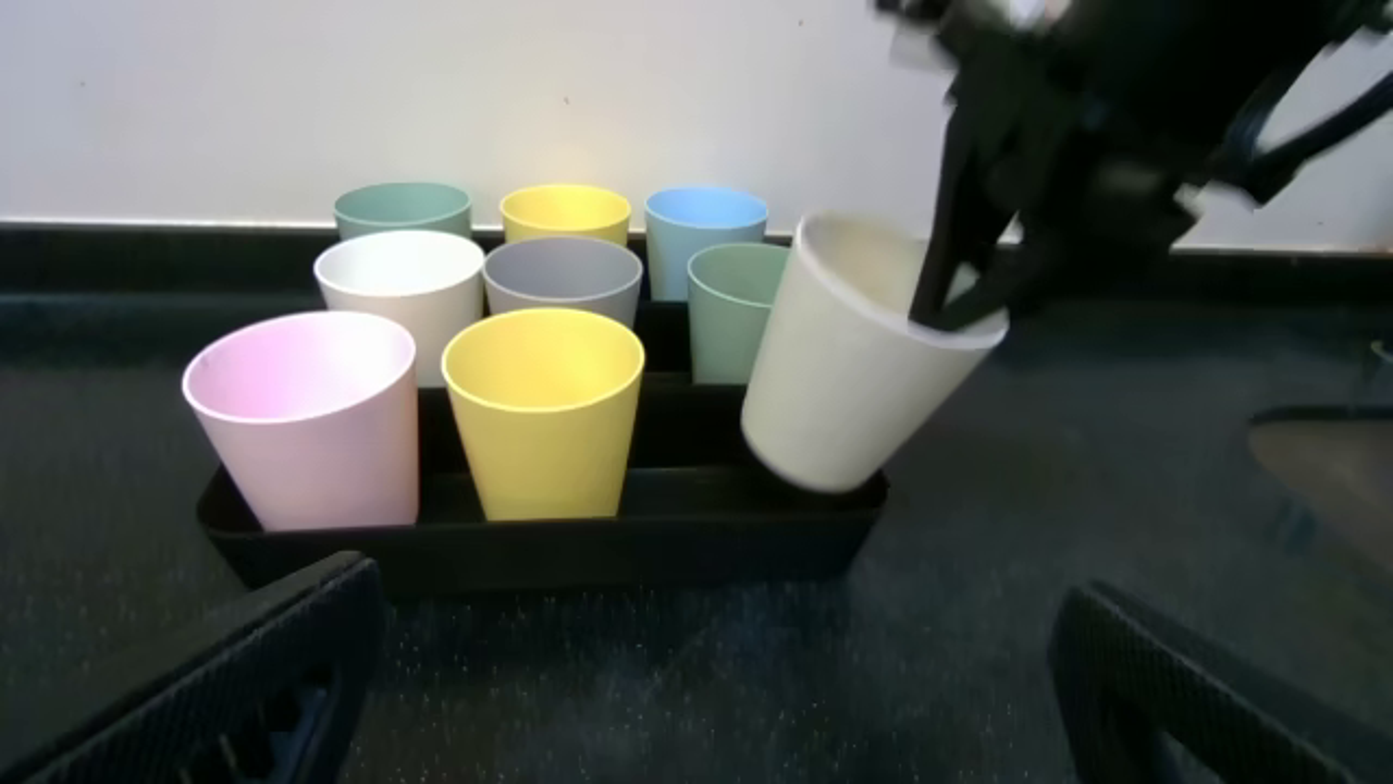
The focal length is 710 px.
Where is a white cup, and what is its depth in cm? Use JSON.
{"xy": [858, 347], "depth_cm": 22.1}
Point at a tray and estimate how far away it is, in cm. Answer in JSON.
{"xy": [651, 543], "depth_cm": 26.4}
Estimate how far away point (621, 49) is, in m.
0.418
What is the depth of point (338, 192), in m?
0.449
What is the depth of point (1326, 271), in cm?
56.1
